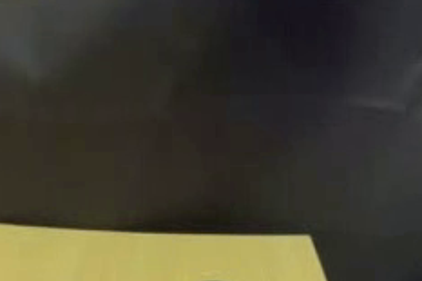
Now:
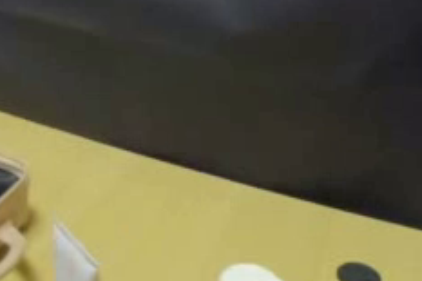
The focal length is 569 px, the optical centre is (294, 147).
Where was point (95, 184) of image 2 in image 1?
out of view
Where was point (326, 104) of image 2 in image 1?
[146, 130]
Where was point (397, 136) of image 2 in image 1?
[224, 148]
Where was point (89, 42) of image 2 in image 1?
out of view
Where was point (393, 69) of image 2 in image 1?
[202, 83]
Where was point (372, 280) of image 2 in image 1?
out of view
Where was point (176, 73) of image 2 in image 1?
out of view
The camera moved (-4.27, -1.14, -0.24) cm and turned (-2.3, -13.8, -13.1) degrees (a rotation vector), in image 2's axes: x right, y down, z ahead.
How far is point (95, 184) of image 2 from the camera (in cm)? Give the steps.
Match in image 1: out of view, so can't triangulate
Estimated depth ≈ 71.5 cm
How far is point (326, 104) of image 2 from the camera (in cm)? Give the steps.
Match in image 1: (146, 130)
Lens distortion: too large to triangulate
Estimated depth ≈ 71.1 cm
